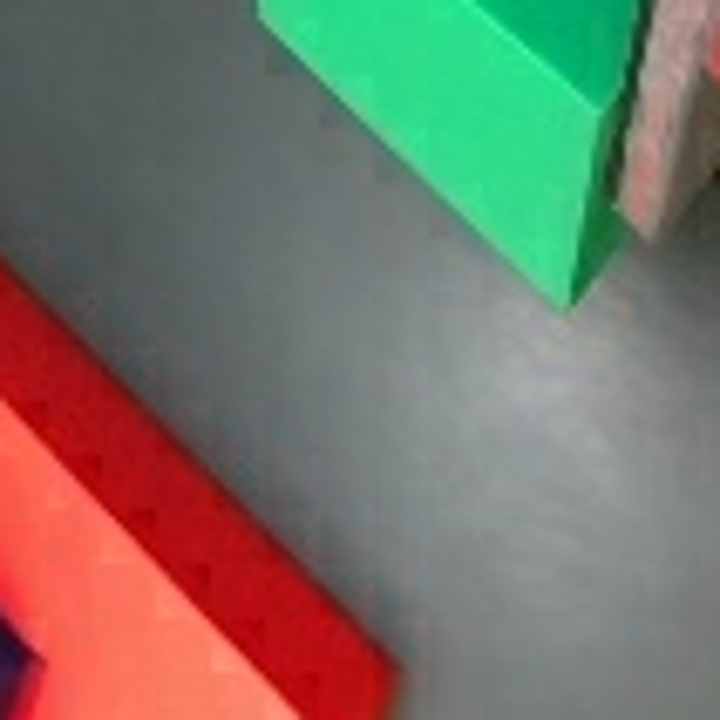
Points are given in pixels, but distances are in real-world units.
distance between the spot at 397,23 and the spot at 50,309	192 mm
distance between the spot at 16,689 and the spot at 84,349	81 mm
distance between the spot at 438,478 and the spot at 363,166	64 mm
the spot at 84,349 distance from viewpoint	306 mm
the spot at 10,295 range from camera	303 mm
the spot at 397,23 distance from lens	147 mm
